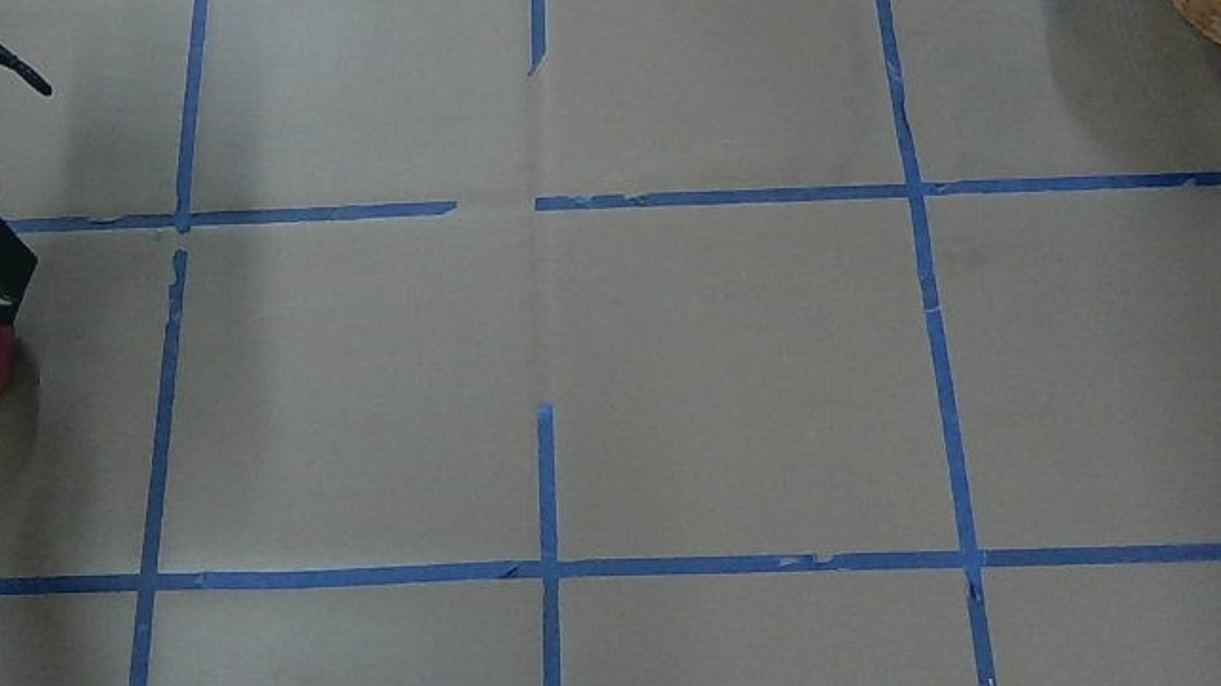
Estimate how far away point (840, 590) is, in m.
0.77
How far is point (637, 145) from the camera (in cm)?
89.9
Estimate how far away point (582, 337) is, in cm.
84.0
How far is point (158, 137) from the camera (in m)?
0.92
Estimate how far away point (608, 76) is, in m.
0.92
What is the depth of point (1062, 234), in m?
0.86
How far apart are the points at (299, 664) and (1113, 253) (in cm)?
56.6
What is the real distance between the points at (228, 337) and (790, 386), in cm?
36.0
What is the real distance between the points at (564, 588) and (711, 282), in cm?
21.7
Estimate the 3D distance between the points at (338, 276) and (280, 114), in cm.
13.1
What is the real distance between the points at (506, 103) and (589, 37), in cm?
8.0
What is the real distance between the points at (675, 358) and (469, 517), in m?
0.16
